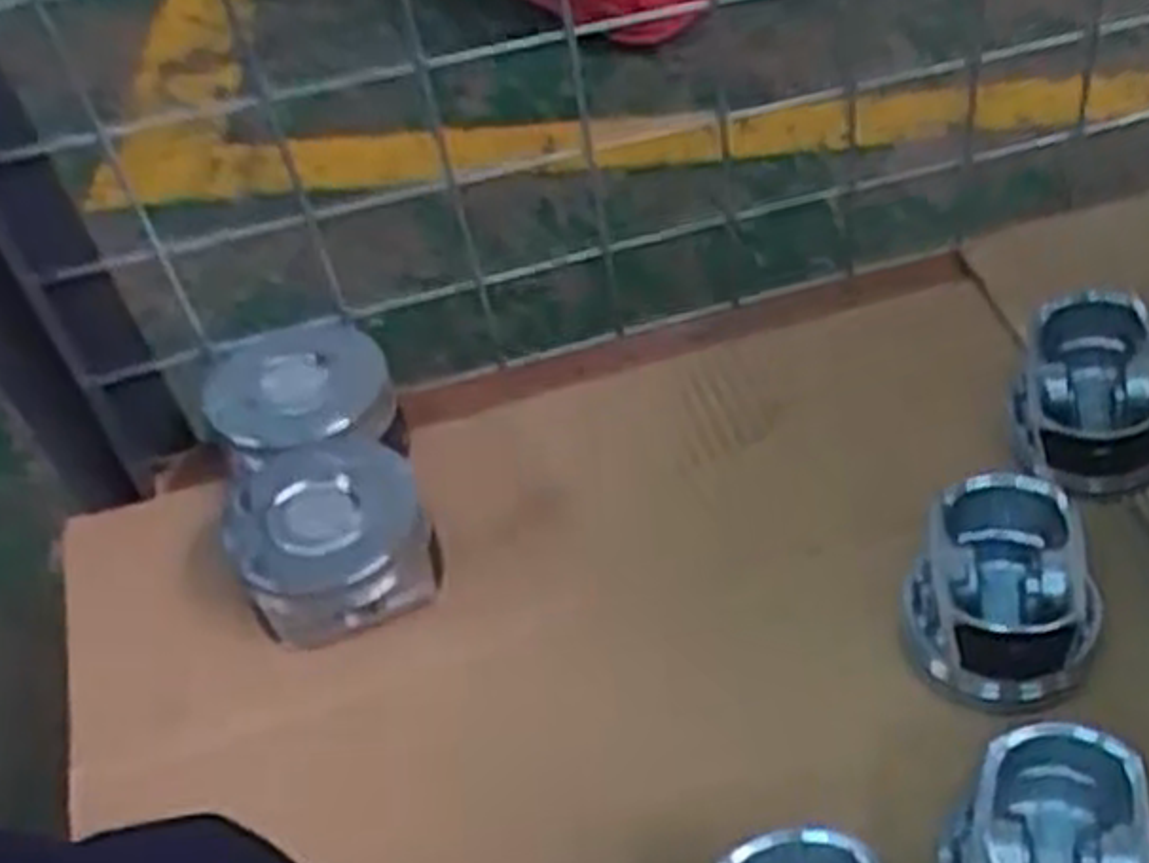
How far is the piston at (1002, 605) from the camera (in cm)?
53.2
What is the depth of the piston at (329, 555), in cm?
55.8
